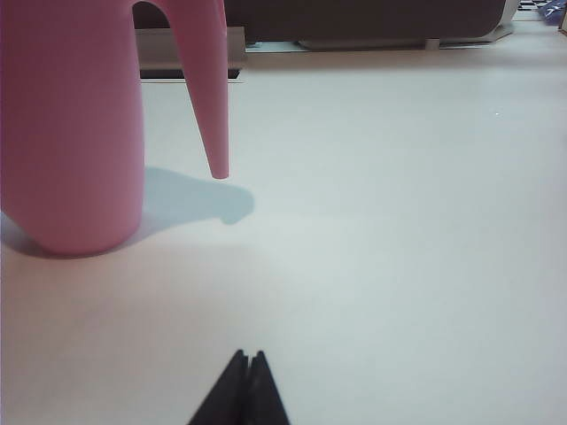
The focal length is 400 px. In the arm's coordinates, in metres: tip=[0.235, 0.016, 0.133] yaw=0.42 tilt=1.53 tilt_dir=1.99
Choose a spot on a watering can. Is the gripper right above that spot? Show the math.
Watering can: at (72, 133)
Where the gripper would land: below the picture
Offset right in the picture ≈ -0.126 m
Offset up in the picture ≈ 0.169 m
Picture right, in the arm's axes = (cos(yaw), sin(yaw)) = (cos(0.42), sin(0.42)) = (0.913, 0.408)
Picture up, in the arm's axes = (-sin(yaw), cos(yaw)) = (-0.408, 0.913)
Move = offset right * picture right + offset up * picture up = -0.126 * (0.913, 0.408) + 0.169 * (-0.408, 0.913) = (-0.184, 0.103) m
Target = tip + move = (0.235, 0.016) + (-0.184, 0.103) = (0.051, 0.119) m
Length of the move = sqrt((-0.184)^2 + 0.103^2) = 0.211 m
Lined up (within 0.02 m)? 0.211 >= 0.02, so no
